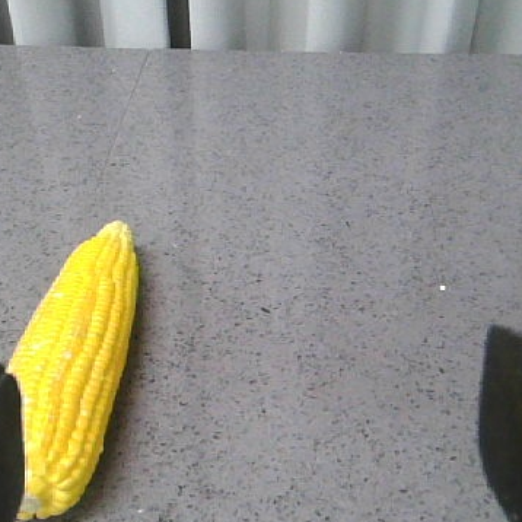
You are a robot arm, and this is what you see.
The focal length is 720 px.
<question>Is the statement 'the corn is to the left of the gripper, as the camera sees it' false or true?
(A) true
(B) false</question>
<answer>A</answer>
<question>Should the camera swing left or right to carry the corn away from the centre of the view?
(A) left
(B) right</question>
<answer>B</answer>
